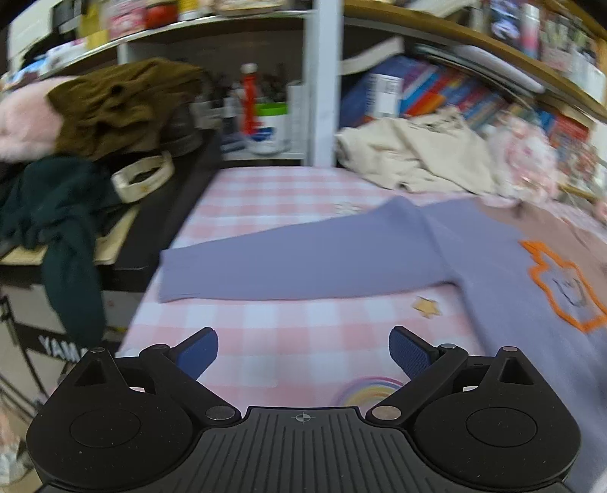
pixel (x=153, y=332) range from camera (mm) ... 209
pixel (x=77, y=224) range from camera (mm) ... 243
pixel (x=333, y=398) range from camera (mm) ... 178
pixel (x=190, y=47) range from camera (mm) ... 555
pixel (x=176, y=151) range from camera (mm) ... 380
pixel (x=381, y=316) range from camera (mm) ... 235
